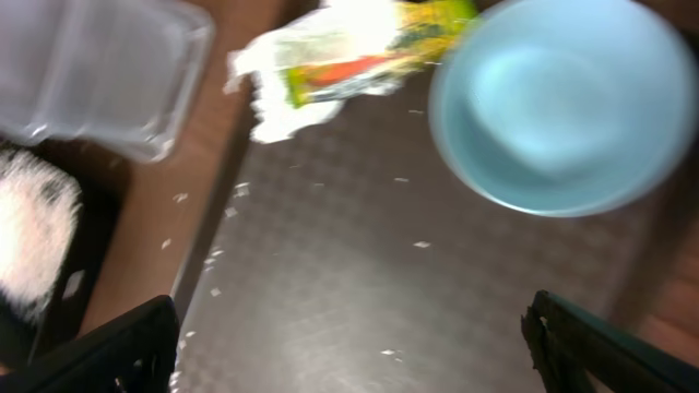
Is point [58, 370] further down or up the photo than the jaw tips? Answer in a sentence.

Point [58, 370] is further down in the photo.

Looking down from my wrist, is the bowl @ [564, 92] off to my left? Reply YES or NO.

NO.

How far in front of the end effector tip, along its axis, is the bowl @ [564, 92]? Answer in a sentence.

The along-axis distance from the fingertips to the bowl @ [564, 92] works out to 15.5 centimetres.

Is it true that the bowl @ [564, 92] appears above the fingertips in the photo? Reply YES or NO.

YES.

